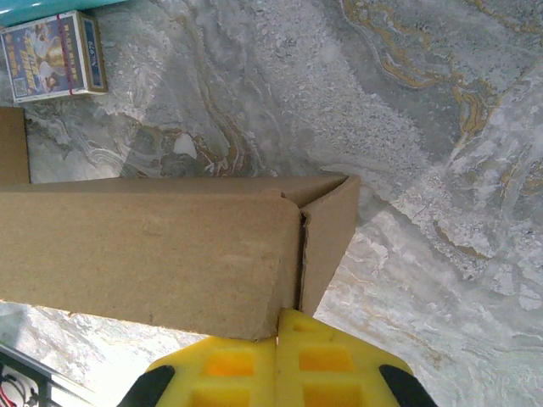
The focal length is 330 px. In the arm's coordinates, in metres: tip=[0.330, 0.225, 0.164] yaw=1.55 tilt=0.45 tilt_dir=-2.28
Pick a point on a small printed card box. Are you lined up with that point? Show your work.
Small printed card box: pixel (53, 55)
Going straight down, the gripper lands at: (289, 309)
Error right in the picture ~ -0.232 m
Error up in the picture ~ 0.128 m
Picture right, in the arm's axes = (cos(yaw), sin(yaw)) = (cos(1.55), sin(1.55)) = (0.021, 1.000)
Picture up, in the arm's axes = (-sin(yaw), cos(yaw)) = (-1.000, 0.021)
Move = error right * picture right + error up * picture up = -0.232 * (0.021, 1.000) + 0.128 * (-1.000, 0.021) = (-0.133, -0.229) m
Goal = tip + move = (0.330, 0.225) + (-0.133, -0.229) = (0.197, -0.004) m
Distance to move = sqrt((-0.133)**2 + (-0.229)**2) = 0.265 m
Lined up (within 0.02 m)? 0.265 >= 0.02, so no
